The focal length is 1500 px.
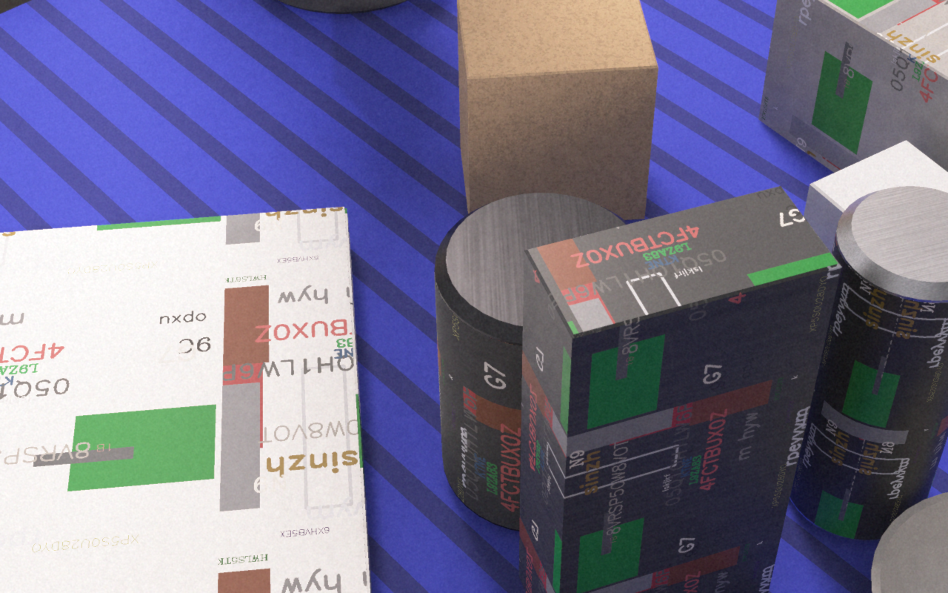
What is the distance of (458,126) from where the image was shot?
732 millimetres

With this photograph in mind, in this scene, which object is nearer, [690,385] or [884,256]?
[690,385]

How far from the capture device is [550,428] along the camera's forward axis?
45.1cm

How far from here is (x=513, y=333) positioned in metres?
0.49

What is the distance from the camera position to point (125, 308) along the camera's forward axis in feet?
2.02

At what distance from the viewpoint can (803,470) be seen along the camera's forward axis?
0.55 m

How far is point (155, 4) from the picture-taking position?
0.81m

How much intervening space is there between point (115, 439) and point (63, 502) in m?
0.03

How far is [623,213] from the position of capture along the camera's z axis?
678 millimetres

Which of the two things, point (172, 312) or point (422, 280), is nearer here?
point (172, 312)

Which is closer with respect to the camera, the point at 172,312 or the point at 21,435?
the point at 21,435

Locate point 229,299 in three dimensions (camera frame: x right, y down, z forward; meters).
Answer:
(-0.101, 0.001, 0.619)

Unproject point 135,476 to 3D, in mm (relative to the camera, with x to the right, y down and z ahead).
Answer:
(-125, 66, 555)

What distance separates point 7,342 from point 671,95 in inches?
13.41

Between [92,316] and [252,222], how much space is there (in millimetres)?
82

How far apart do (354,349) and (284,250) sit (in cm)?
6.6

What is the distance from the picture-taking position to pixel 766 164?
70.9 cm
